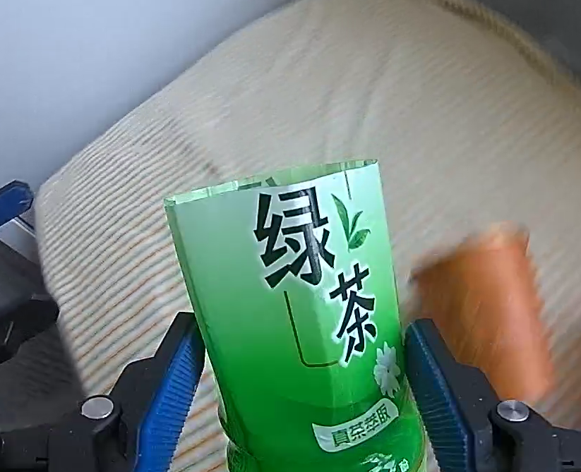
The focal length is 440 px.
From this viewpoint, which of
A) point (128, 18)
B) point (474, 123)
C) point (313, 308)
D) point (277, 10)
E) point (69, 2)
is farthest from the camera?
point (277, 10)

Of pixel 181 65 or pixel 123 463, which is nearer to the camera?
pixel 123 463

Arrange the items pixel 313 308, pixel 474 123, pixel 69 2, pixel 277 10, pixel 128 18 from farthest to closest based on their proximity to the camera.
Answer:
1. pixel 277 10
2. pixel 128 18
3. pixel 69 2
4. pixel 474 123
5. pixel 313 308

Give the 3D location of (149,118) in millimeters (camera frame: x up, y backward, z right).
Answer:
(117, -408, -142)

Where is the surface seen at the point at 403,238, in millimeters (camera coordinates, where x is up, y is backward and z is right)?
(-2, -278, 74)

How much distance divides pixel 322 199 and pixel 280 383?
0.142 feet

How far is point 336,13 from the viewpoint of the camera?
1.352 feet

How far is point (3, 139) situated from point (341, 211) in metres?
0.464

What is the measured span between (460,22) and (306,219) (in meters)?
0.375

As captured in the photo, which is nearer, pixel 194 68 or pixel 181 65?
pixel 194 68

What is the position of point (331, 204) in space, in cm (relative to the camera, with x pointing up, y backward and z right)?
(0.7, -9.8, 0.9)

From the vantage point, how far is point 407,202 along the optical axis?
29.0 centimetres

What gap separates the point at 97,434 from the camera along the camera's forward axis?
6.9 centimetres

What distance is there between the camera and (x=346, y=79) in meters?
0.361

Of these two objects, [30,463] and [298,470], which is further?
[298,470]

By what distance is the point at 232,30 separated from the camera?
465 millimetres

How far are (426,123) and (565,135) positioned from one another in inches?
4.43

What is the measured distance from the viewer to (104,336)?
301 millimetres

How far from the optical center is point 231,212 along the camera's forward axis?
0.309 feet

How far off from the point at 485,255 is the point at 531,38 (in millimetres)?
274

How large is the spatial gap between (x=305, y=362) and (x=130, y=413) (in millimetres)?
40

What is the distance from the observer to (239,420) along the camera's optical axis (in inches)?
4.03

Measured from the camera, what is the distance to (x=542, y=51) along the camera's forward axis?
0.322 m
